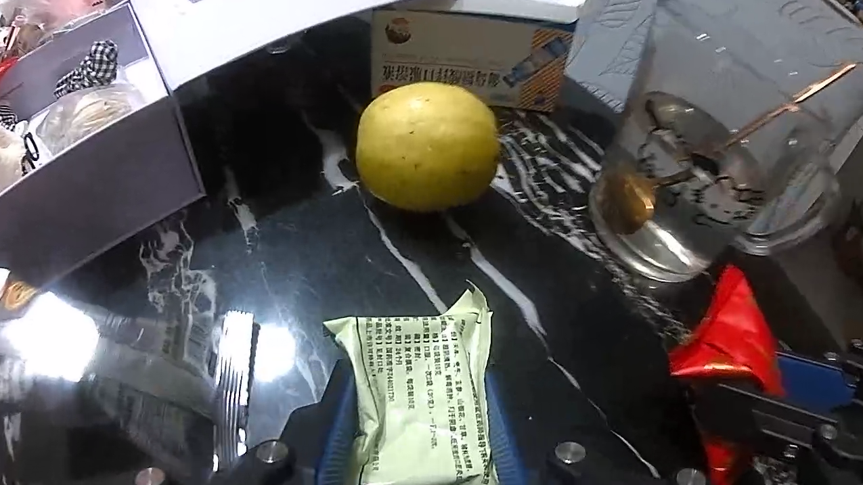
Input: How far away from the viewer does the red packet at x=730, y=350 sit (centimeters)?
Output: That's 10.3 cm.
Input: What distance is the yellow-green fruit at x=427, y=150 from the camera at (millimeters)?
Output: It's about 147 mm away.
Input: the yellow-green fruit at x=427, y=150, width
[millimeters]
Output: It's about 57 mm across.
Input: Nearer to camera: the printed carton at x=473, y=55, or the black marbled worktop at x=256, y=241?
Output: Closer: the black marbled worktop
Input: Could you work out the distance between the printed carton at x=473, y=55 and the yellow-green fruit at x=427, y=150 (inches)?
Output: The distance is about 4.2 in.
